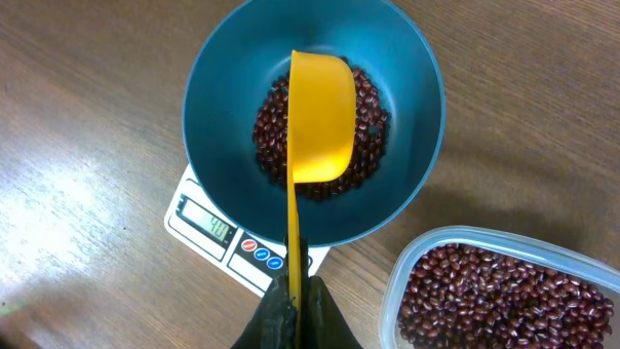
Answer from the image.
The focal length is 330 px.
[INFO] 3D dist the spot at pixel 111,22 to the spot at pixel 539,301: 0.477 m
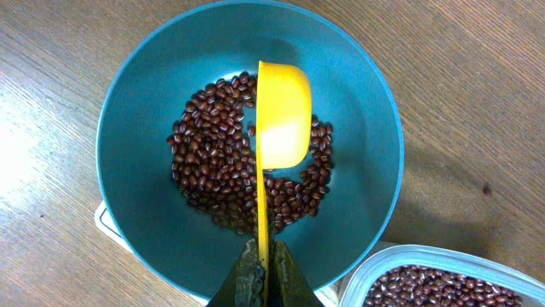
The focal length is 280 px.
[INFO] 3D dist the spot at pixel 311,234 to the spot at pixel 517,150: 0.210 m
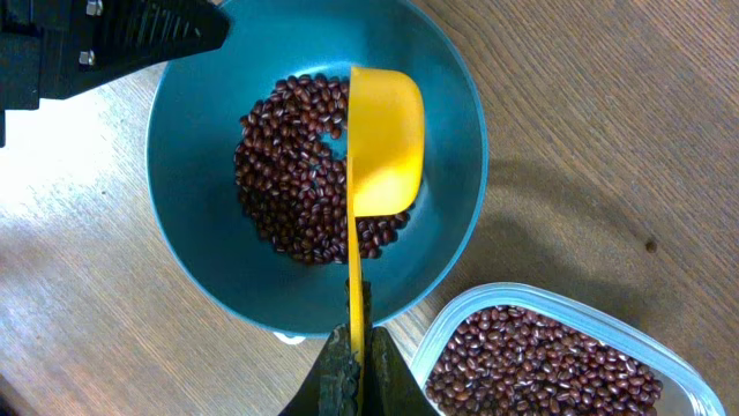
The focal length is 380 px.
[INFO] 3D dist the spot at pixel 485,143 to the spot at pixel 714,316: 0.227 m
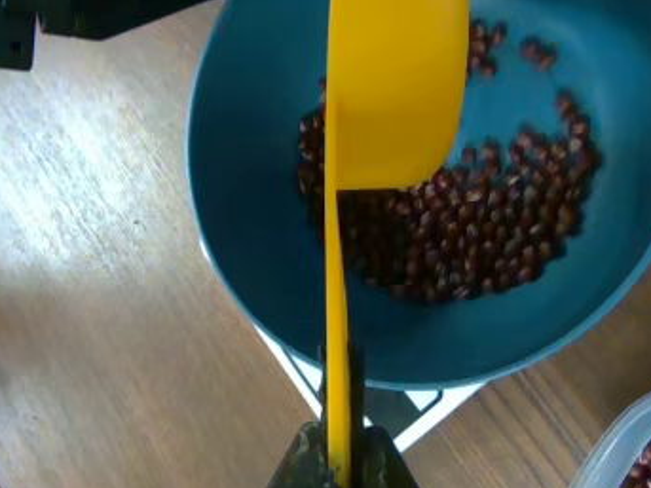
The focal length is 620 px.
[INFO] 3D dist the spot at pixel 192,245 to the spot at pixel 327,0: 0.166 m
